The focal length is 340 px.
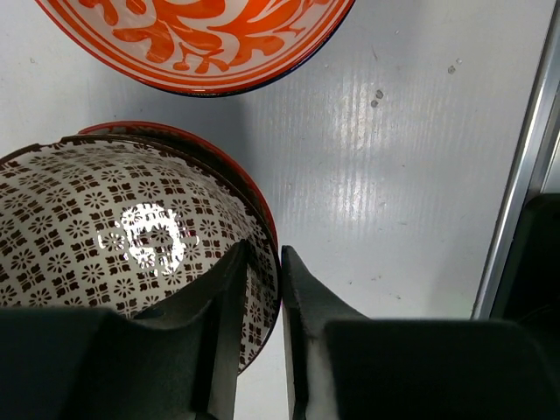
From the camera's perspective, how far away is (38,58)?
17.4cm

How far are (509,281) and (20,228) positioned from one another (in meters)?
0.277

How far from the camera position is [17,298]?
142mm

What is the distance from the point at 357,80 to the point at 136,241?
0.462ft

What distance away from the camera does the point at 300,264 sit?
11.8 cm

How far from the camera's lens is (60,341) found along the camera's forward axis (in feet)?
0.104

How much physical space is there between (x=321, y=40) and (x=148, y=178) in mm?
94

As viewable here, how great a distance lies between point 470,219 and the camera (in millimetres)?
212

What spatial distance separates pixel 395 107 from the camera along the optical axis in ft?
0.606

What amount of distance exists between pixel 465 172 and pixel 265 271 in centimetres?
13.7

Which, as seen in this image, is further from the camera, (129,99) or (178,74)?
(129,99)

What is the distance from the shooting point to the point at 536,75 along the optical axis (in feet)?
0.587

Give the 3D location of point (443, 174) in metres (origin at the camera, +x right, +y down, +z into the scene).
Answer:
(0.097, -0.022, 0.200)

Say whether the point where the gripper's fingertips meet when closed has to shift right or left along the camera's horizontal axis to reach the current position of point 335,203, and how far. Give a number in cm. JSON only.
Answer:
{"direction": "right", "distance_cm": 4.0}

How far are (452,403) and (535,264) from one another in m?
0.240

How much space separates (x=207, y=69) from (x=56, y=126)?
0.116m

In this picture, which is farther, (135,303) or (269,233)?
(135,303)

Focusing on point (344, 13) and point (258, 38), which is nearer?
point (344, 13)

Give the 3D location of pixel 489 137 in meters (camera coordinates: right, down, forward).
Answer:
(0.119, -0.042, 0.192)

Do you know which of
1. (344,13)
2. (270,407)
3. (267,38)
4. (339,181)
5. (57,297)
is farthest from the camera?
(270,407)

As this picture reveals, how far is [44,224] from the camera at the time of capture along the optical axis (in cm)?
14.7

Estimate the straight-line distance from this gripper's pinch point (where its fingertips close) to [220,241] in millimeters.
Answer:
30

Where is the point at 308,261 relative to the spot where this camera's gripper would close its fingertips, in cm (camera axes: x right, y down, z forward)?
(2.5, 1.4, 7.3)

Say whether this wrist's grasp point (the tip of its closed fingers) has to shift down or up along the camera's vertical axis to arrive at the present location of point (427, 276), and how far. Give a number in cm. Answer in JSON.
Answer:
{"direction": "down", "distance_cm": 2.5}

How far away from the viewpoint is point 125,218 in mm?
165

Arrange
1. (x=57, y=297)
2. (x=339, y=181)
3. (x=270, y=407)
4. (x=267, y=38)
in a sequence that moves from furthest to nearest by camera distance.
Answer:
(x=270, y=407), (x=339, y=181), (x=57, y=297), (x=267, y=38)

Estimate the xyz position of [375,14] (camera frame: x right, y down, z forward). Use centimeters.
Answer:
(4.8, -9.8, 16.7)
